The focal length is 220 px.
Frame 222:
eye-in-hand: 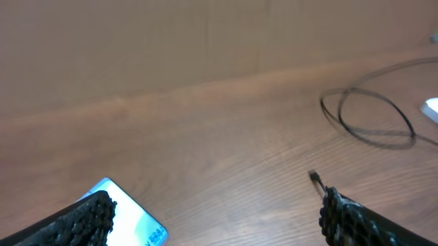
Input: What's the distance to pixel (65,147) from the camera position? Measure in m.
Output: 0.456 metres or so.
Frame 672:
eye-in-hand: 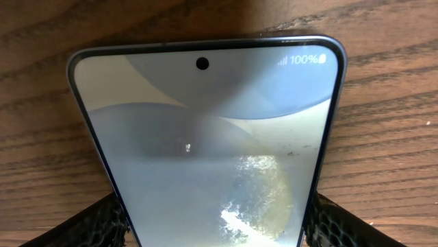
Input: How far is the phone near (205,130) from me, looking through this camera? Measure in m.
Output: The phone near (205,130) sits about 0.072 metres away.
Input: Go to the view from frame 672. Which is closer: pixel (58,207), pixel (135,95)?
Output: Pixel (135,95), it seems.
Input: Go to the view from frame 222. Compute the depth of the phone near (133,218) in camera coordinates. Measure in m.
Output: 0.357 metres, roughly.
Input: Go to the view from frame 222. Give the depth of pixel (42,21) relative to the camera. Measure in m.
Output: About 0.406 metres from the camera.
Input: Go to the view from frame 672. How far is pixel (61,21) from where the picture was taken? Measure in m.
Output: About 0.061 metres from the camera.
